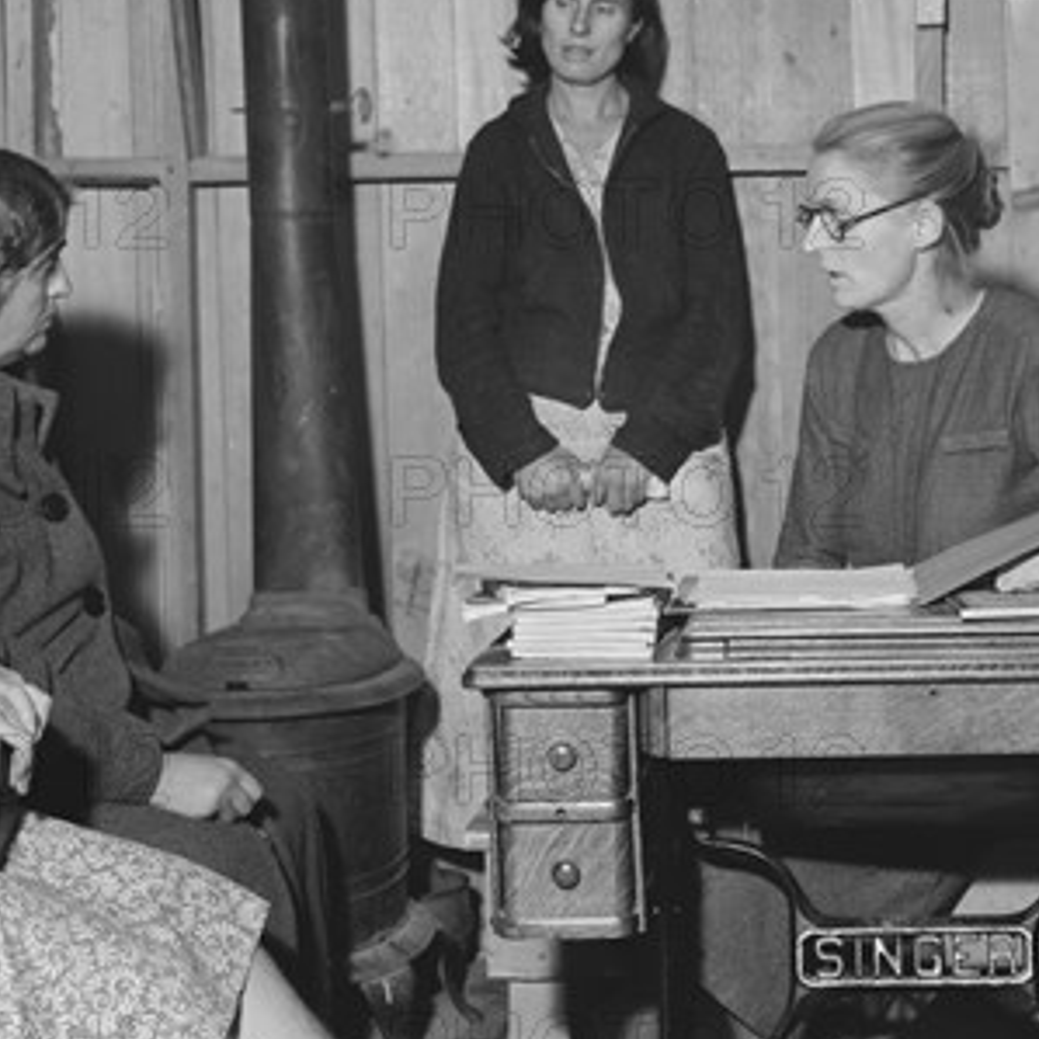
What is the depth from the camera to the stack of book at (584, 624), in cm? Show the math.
Edge pixels: (508, 624), (660, 624)
Physical span across the view ≈ 20.2 cm
Span in the image = 660 - 508 = 152 px
Focal length ≈ 2380 px
Distance from the camera = focal length × physical span / span in the image = 2380 × 20.2 / 152 = 316.3 cm
